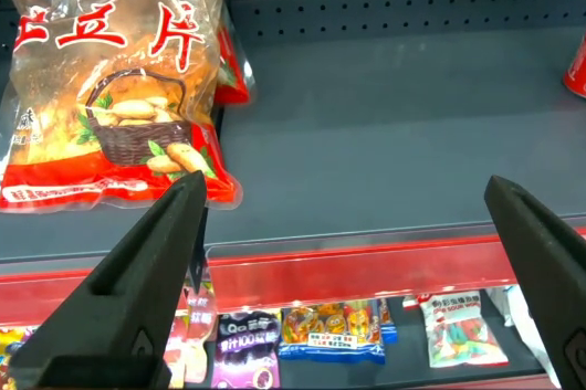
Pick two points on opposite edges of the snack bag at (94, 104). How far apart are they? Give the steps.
True size ≈ 16.0 cm
Edges: (2, 104), (210, 104)
Apparent size = 210 - 2 = 208 px
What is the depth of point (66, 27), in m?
0.24
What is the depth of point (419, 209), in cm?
24.8
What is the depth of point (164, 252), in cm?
9.1
